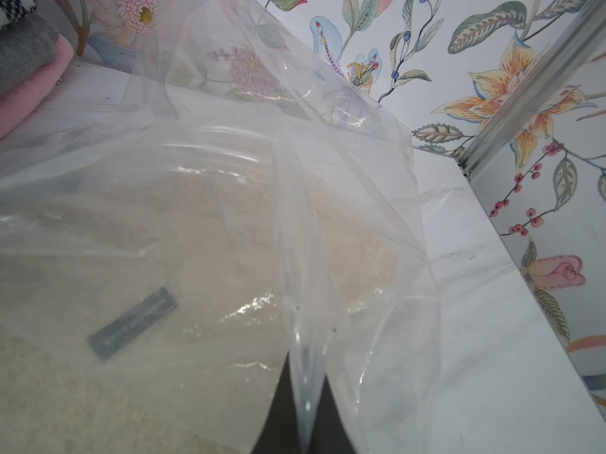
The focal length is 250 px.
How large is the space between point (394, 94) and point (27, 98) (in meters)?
0.532

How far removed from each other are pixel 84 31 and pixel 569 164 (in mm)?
781

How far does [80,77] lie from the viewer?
0.357 meters

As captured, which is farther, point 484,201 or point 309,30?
point 484,201

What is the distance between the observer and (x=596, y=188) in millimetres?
350

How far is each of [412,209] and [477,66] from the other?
10.87 inches

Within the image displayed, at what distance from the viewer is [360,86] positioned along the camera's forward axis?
460mm

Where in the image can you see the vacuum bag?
(222,176)

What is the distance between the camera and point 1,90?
0.261 metres

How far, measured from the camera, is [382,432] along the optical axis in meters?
0.200

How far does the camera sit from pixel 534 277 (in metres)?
0.404

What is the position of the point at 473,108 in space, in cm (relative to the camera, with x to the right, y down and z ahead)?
(32.5, -21.1, 47.8)

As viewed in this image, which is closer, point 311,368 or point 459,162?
point 311,368

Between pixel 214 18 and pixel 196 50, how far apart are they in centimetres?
5.8

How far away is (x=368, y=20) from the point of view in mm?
389

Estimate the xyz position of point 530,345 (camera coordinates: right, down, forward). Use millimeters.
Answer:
(250, 122, 285)

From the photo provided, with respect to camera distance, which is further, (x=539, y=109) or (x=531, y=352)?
(x=539, y=109)

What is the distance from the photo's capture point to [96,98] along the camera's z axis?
1.116ft
